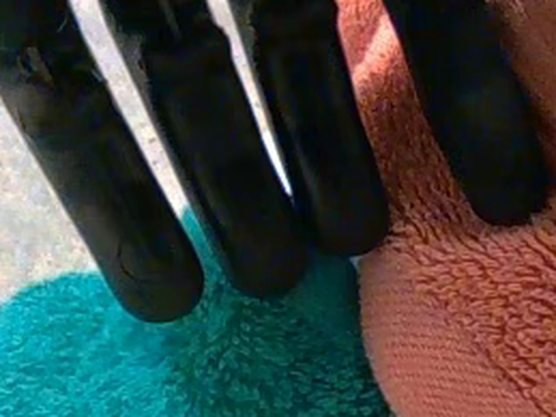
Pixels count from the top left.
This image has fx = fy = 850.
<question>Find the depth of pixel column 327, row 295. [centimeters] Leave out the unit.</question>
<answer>13.6</answer>
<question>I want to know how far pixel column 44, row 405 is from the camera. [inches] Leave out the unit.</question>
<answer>5.9</answer>
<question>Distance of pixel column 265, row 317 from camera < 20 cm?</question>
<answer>yes</answer>
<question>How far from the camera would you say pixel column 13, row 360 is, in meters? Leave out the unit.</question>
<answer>0.161</answer>
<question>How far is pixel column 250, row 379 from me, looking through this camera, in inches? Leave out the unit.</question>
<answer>5.4</answer>
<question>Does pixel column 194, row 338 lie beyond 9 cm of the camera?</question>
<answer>yes</answer>
